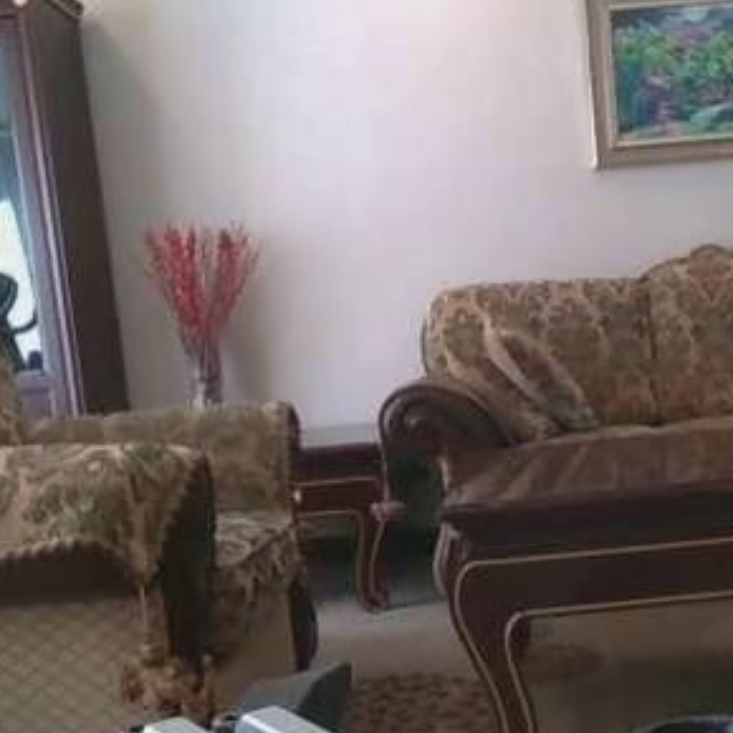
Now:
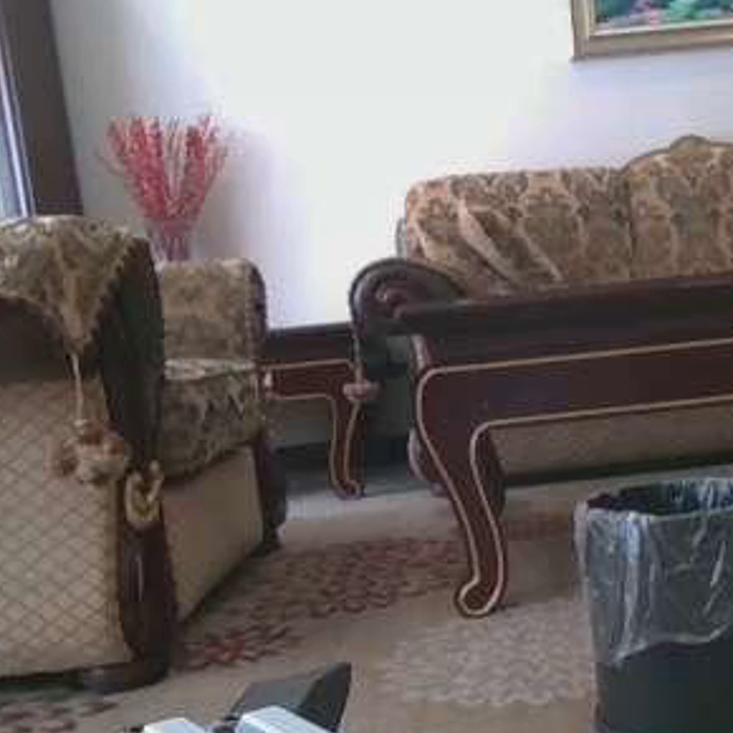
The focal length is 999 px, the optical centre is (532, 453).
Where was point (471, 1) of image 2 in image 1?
[497, 112]
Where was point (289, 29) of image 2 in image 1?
[320, 137]
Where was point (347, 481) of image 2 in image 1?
[373, 595]
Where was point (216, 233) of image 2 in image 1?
[245, 333]
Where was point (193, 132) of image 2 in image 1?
[226, 237]
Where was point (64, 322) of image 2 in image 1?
[133, 558]
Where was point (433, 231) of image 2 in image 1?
[459, 348]
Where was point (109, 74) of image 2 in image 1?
[146, 179]
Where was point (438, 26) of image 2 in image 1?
[465, 136]
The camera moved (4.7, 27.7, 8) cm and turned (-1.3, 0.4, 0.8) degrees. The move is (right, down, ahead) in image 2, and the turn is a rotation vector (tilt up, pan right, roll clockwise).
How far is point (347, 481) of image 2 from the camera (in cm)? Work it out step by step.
Same point in image 1: (373, 595)
Lens distortion: small
Without the rotation = (373, 595) rotated by (1.3, -0.4, -0.8) degrees = (368, 574)
Disparity in y = 574 - 481 = 93 px
Pixels from centre = 574 - 453 = 121 px
Depth = (focal length * move down - pixels from centre * move ahead) / disparity = (999 * 27.7 - 121 * 8) / 93 = (27672.3 - 968) / 93 = 26704.3 / 93 = 287.1 cm
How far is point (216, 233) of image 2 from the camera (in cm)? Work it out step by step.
Same point in image 1: (245, 333)
Lens distortion: small
Without the rotation = (245, 333) rotated by (1.3, -0.4, -0.8) degrees = (235, 314)
Disparity in y = 314 - 233 = 81 px
Pixels from centre = 314 - 453 = -139 px
Depth = (focal length * move down - pixels from centre * move ahead) / disparity = (999 * 27.7 - (-139) * 8) / 81 = (27672.3 - (-1112)) / 81 = 28784.3 / 81 = 355.4 cm
